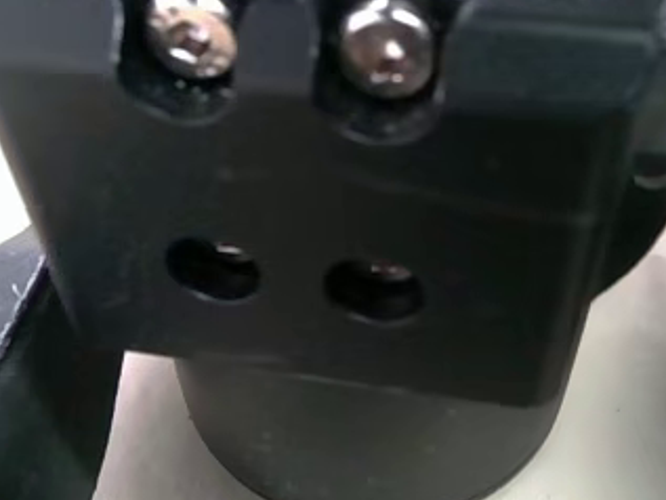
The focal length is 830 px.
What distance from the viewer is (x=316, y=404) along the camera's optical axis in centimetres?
7.5

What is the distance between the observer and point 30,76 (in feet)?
0.15

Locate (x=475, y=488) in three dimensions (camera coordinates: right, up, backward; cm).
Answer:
(1.5, -2.5, -9.0)

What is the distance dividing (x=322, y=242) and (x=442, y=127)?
0.01 metres

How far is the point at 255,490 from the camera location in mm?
95

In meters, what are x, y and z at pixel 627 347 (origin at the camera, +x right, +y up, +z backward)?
(0.037, -0.012, -0.106)

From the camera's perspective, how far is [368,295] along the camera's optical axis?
0.06 metres

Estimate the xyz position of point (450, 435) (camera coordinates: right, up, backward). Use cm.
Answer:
(1.1, -1.7, -7.9)

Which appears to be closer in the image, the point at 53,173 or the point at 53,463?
the point at 53,173

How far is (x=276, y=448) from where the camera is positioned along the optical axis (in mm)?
83

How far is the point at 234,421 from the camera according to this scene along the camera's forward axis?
0.08m

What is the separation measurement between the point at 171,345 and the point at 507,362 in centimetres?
2.3

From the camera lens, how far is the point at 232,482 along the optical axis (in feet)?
0.32

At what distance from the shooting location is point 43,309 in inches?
2.81

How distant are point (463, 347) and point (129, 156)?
2.5 cm

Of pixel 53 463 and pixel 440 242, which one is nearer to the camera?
pixel 440 242

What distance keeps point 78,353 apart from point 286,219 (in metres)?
0.04

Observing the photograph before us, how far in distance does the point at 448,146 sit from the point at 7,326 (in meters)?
0.04

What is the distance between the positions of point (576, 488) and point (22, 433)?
5.9 centimetres

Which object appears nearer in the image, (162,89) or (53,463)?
(162,89)

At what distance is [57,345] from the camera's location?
0.07m
